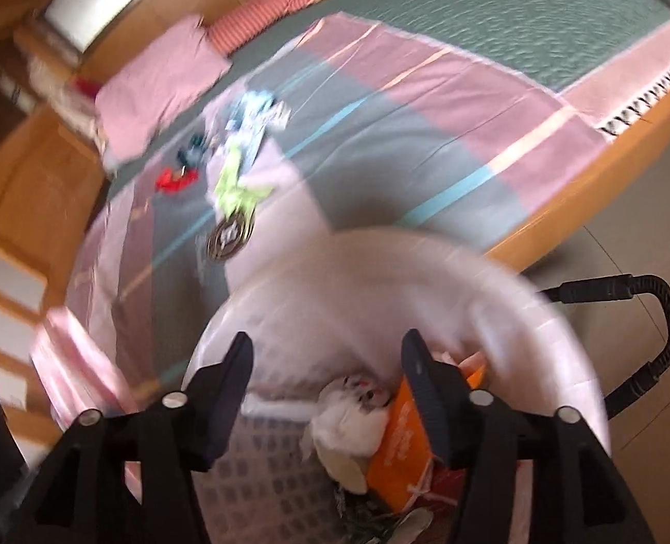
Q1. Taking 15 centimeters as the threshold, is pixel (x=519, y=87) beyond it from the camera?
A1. yes

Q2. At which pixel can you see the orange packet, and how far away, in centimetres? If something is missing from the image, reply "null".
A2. (x=402, y=454), 22 centimeters

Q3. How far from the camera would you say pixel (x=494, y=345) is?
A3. 16 centimeters

